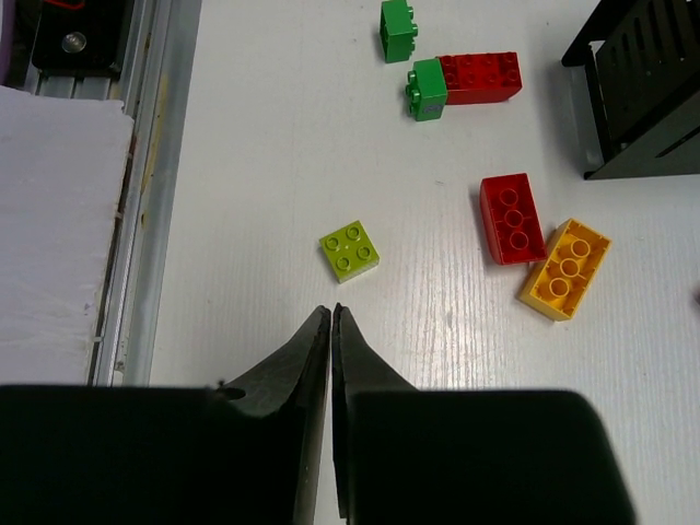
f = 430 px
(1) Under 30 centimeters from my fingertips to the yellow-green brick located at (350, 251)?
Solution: Yes
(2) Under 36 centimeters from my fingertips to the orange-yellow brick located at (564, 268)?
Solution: Yes
